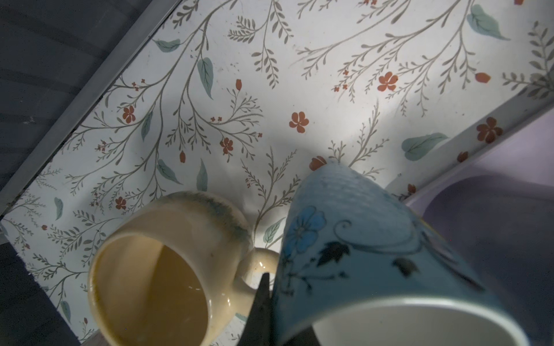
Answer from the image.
The spot at pixel (224, 244) appears at a camera distance of 12 centimeters.
From the lens, the spot at pixel (262, 155) is about 18 centimeters away.
The nearer to the camera, of the spot at pixel (106, 286) and the spot at pixel (98, 79), is the spot at pixel (106, 286).
